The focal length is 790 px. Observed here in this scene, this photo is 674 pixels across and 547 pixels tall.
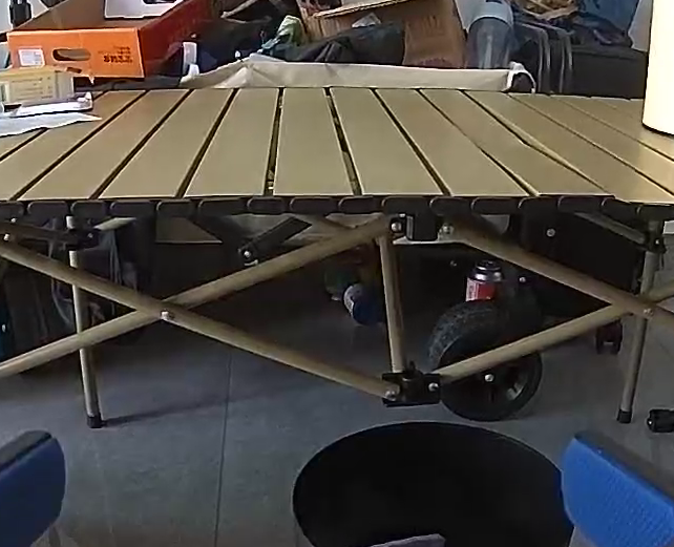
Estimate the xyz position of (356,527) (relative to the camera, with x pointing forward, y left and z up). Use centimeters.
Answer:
(69.4, -1.8, -23.3)

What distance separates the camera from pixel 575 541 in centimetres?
91.2

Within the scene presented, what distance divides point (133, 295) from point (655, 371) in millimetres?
1032

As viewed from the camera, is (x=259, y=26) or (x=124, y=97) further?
(x=259, y=26)

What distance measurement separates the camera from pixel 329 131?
74.2 centimetres

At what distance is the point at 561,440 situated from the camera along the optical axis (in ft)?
3.715

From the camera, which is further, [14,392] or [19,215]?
[14,392]

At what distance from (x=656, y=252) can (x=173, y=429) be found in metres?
0.757

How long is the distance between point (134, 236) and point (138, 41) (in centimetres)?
27.9

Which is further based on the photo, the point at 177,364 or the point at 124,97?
the point at 177,364

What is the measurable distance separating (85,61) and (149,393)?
540mm

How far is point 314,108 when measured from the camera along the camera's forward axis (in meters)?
0.869

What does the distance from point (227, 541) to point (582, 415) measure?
60.3cm

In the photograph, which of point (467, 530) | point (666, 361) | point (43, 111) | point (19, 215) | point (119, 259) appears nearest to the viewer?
point (19, 215)

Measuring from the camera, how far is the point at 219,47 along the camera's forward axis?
114.9 cm

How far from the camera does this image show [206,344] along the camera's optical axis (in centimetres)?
142.5

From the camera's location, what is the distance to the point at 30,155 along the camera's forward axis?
25.58 inches

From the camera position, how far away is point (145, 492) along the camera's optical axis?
39.68 inches

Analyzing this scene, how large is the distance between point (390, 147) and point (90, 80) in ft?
1.946

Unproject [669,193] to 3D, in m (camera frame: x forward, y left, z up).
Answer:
(0.562, -0.255, 0.060)

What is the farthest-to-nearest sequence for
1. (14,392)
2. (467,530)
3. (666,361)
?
(666,361)
(14,392)
(467,530)

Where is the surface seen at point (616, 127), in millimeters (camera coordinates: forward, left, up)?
(813, -308, 158)

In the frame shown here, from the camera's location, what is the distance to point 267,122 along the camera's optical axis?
789 millimetres
